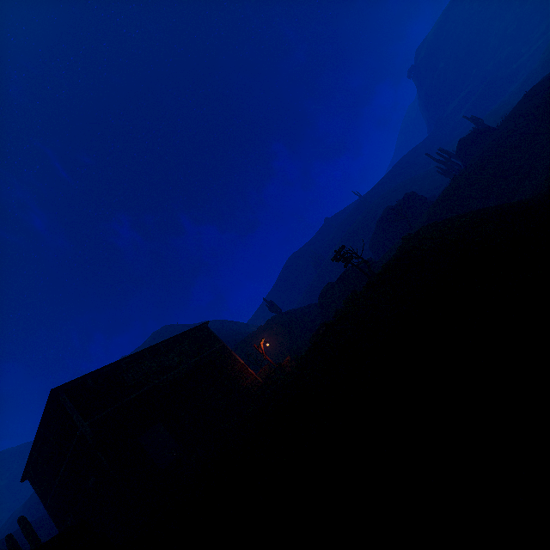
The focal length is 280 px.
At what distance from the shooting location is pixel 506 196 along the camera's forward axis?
26359mm

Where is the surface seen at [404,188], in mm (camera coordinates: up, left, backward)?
(20787, -31129, -66188)

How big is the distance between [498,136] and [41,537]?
227 ft

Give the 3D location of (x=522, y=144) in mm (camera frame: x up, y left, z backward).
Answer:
(13892, -26364, -29344)

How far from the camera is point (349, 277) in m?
34.1

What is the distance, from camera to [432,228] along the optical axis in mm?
17984

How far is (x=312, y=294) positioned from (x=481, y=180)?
49.6 meters

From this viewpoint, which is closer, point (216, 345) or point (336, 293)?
point (216, 345)

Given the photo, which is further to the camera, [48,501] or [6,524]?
[6,524]

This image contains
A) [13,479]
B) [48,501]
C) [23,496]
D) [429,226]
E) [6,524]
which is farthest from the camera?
[13,479]

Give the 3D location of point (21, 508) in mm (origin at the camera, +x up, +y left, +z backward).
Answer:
(-40327, 43892, -47531)

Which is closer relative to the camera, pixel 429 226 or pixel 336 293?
pixel 429 226

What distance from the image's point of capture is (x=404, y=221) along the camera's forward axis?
43312 millimetres

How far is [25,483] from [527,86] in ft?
543

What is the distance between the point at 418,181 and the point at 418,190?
3884 mm

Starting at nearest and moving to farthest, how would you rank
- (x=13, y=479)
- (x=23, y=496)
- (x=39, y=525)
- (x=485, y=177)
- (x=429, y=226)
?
(x=429, y=226)
(x=485, y=177)
(x=39, y=525)
(x=23, y=496)
(x=13, y=479)

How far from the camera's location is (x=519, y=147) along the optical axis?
29.4 m

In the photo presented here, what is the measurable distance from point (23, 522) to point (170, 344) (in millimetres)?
10372

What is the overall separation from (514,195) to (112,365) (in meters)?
35.2

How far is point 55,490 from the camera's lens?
1407cm

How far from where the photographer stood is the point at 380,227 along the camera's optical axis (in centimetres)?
4647

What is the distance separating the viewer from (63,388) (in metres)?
12.7

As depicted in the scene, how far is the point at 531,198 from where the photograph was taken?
51.2 feet
